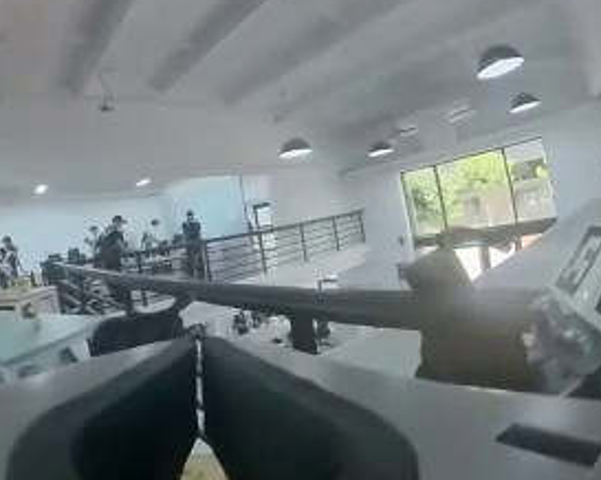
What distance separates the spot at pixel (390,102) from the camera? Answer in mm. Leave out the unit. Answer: 5876
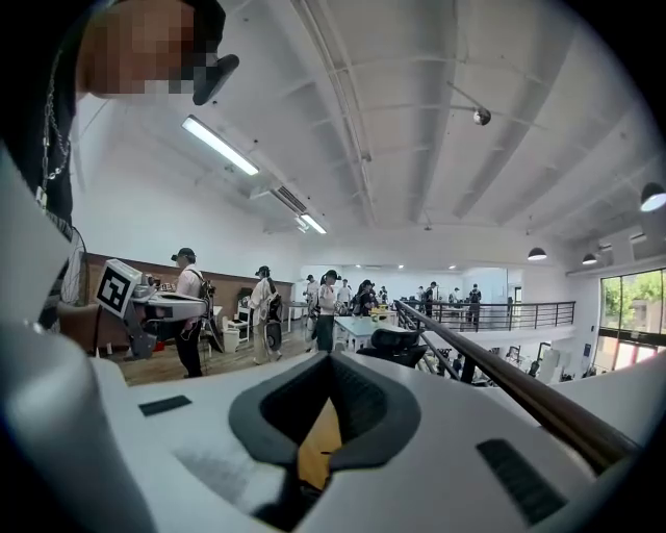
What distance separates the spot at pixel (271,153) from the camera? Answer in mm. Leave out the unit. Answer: 2025
